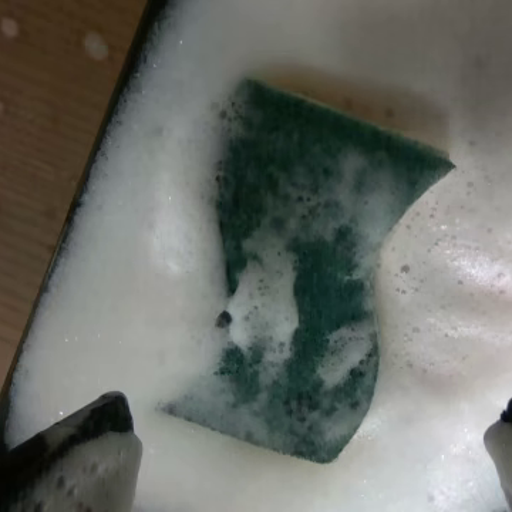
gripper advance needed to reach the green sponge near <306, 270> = 6 cm
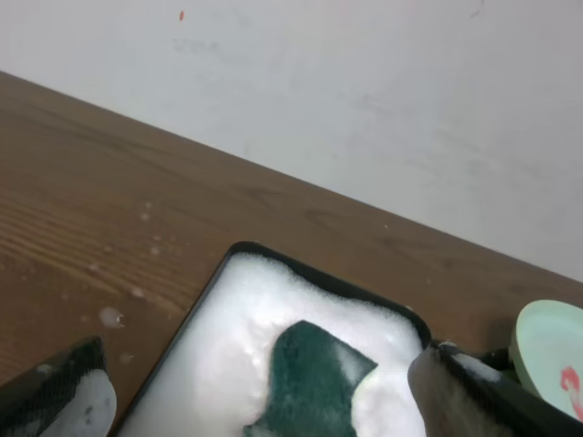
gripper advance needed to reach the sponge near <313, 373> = 13 cm
